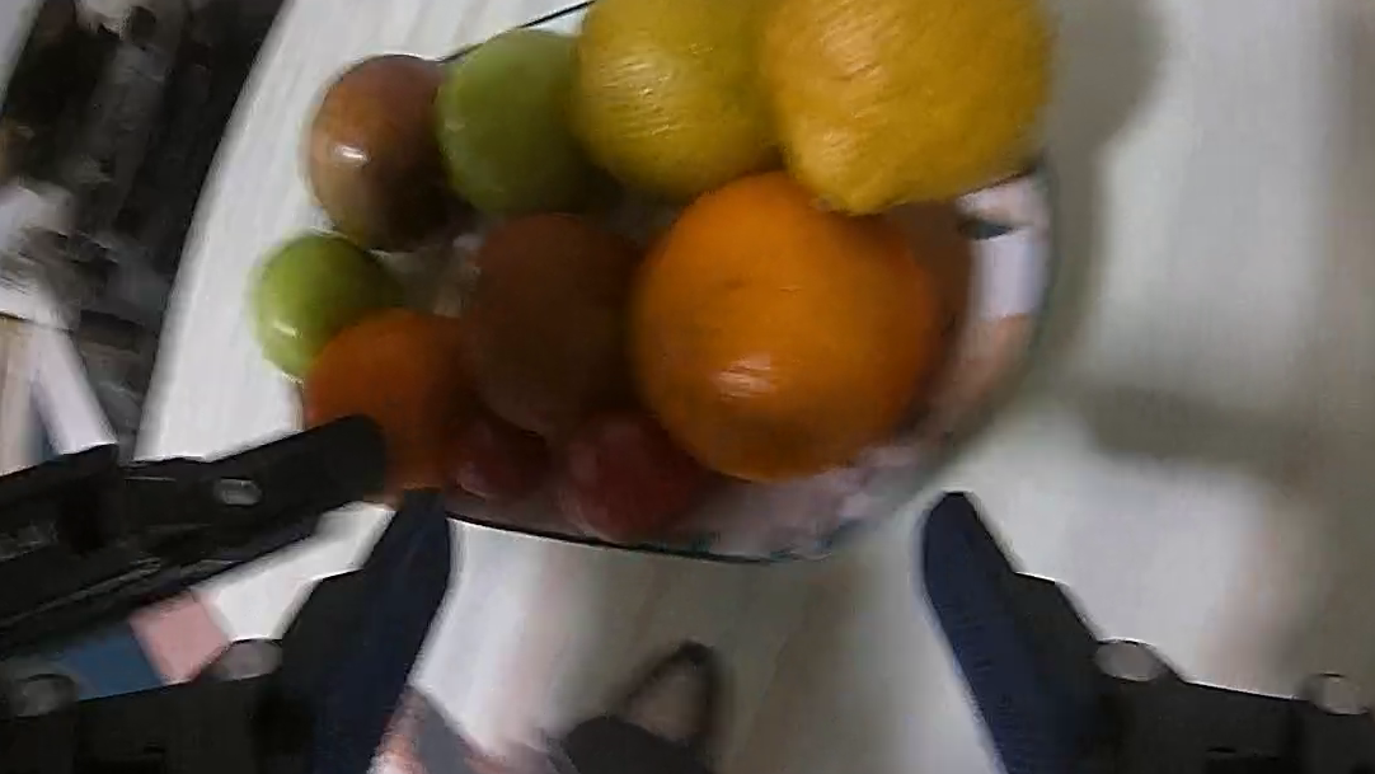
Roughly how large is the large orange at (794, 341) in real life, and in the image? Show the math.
Real span ≈ 6.3 cm
Opposite edges: (638, 275), (920, 394)
Span in pixels = √((920 − 638)² + (394 − 275)²) = 306 px
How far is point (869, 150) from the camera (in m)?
0.130
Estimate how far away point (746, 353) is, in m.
0.144
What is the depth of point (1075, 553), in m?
0.152
